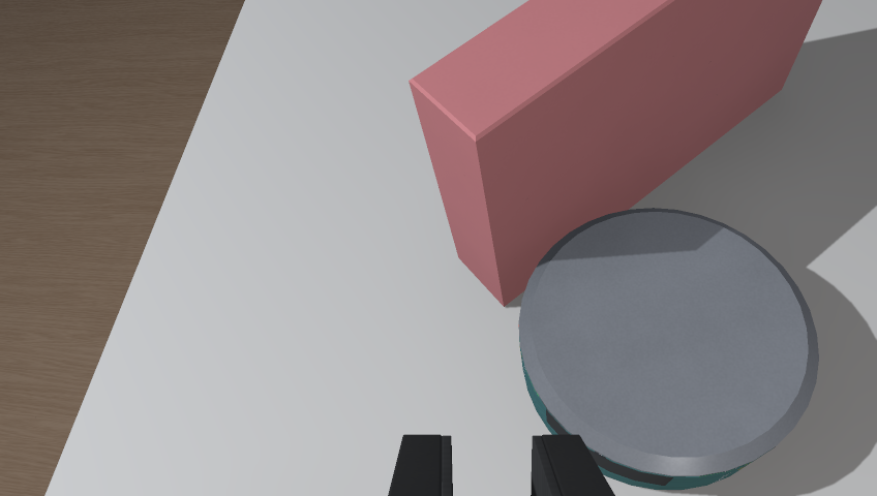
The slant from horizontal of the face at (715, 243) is 0°.
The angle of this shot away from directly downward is 31°.
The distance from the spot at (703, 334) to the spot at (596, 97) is 0.07 m.
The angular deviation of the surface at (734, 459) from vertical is 45°.
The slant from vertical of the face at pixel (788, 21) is 0°.
